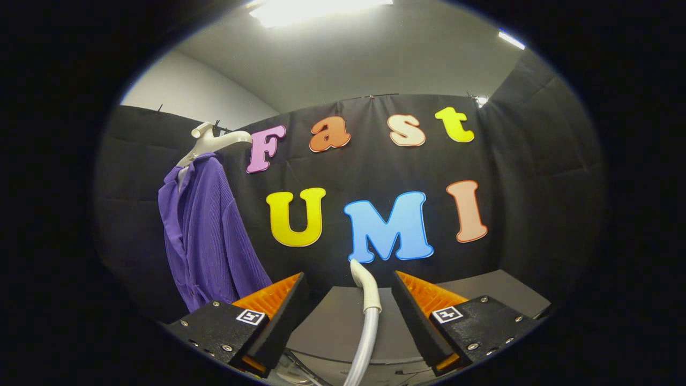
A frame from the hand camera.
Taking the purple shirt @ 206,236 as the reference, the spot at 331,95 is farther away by 200.1 centimeters.
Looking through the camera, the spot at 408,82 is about 186.3 centimeters away.
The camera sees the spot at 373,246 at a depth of 69.1 centimeters.
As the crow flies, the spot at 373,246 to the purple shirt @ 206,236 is 59.5 centimeters.
